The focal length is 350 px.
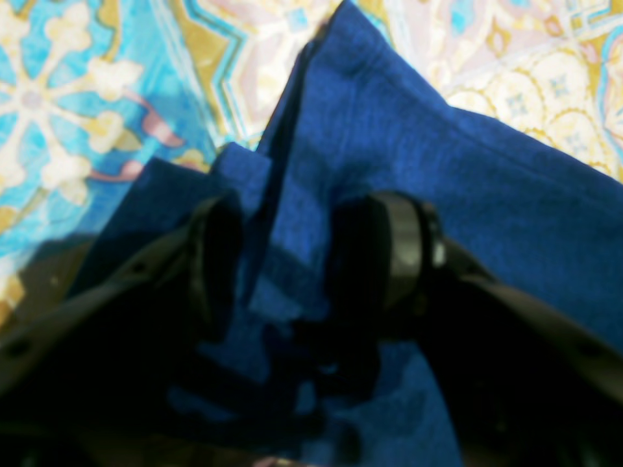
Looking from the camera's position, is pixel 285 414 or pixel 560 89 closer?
pixel 285 414

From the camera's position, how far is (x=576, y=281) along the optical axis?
0.488 feet

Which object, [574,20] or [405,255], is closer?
[405,255]

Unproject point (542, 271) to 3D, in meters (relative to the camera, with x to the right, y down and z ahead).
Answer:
(0.096, 0.016, 0.145)

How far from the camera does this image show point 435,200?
0.132m

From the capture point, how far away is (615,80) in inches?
6.99

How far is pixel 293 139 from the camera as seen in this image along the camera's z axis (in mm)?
111

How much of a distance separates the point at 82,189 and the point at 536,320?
12.4cm

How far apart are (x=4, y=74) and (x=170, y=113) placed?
0.154 feet

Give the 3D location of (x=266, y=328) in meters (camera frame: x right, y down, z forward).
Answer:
(-0.014, 0.030, 0.110)

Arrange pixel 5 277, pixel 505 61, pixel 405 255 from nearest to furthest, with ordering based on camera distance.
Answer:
pixel 405 255
pixel 5 277
pixel 505 61

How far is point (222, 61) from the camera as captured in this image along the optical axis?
0.122 meters

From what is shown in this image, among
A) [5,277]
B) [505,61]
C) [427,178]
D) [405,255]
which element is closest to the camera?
[405,255]

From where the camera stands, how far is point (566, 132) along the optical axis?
167 mm

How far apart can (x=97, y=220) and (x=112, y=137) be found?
0.027 meters

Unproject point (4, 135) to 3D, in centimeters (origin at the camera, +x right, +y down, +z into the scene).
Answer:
(-9.1, -2.9, 10.4)

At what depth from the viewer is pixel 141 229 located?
0.110 meters

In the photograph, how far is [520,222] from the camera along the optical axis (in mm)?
142

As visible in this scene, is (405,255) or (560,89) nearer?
(405,255)

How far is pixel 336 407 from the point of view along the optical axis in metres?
0.116

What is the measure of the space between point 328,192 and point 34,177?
0.090 meters

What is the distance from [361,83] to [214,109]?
5.1cm
